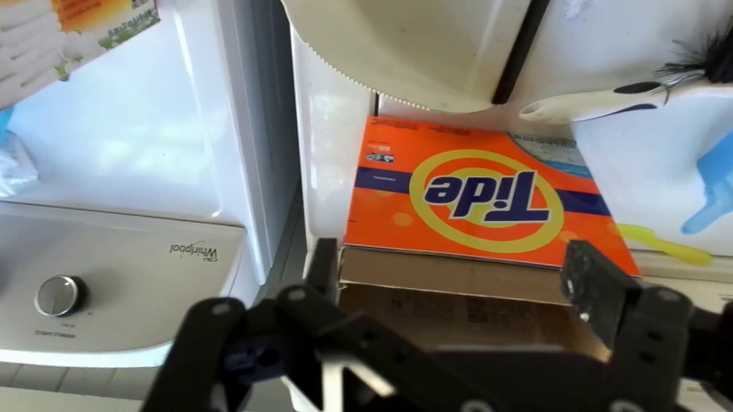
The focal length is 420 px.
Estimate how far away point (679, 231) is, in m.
0.519
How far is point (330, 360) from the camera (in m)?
0.093
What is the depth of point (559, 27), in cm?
36.5
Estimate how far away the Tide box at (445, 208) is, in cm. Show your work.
True size: about 22.0 cm
Edge pixels: (352, 199), (615, 226)
Size in the image = sqrt((615 - 352)^2 + (226 - 199)^2) = 264 px
Distance from the camera = focal length * true size / size in the image = 420 * 22.0 / 264 = 35.0 cm
